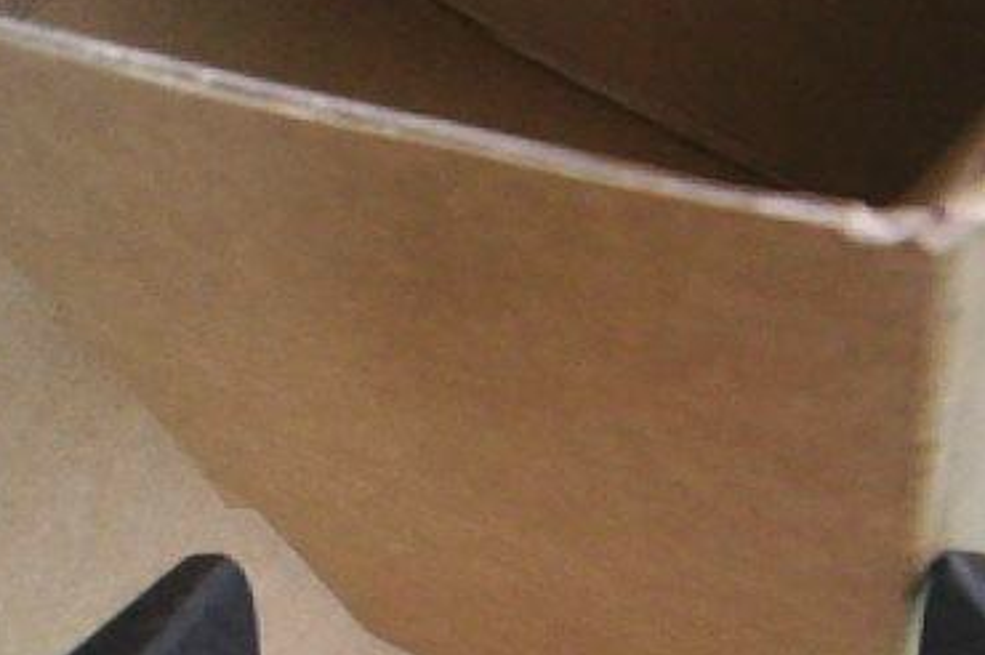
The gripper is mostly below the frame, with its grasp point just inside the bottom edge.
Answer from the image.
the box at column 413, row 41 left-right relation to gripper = left
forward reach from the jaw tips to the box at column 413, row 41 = 21 centimetres
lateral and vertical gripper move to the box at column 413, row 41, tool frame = 4 centimetres to the left, then 2 centimetres up
